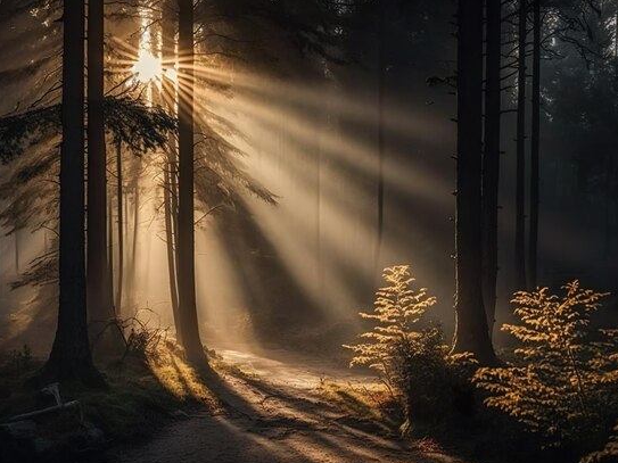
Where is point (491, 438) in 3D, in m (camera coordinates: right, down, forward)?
(2.55, 2.90, 8.42)

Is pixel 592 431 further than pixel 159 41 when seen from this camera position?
No

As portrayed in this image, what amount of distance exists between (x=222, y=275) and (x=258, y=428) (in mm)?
25580

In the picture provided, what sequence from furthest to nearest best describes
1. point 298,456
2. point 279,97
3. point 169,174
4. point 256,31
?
point 279,97 → point 169,174 → point 256,31 → point 298,456

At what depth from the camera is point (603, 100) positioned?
45762mm

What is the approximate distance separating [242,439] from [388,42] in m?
23.6

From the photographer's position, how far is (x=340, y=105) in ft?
119

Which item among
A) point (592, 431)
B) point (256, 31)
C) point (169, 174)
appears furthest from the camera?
point (169, 174)

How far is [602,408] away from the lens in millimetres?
7423

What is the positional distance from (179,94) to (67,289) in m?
6.48

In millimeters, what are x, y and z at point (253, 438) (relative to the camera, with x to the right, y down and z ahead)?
(-898, 3333, 9621)

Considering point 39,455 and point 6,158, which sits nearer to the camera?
point 39,455

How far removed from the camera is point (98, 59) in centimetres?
1352

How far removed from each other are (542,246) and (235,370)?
3770 centimetres

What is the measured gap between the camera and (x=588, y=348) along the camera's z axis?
28.2 ft

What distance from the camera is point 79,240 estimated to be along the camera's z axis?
37.8 ft

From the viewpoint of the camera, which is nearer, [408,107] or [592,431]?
[592,431]

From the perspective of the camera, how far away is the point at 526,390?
8.04 m

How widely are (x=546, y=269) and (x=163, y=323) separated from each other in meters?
25.2

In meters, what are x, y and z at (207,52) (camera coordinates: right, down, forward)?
(-2.87, -5.05, 16.90)

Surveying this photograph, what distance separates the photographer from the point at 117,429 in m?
9.54

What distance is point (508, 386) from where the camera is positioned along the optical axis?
963cm

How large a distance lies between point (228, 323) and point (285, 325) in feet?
14.2
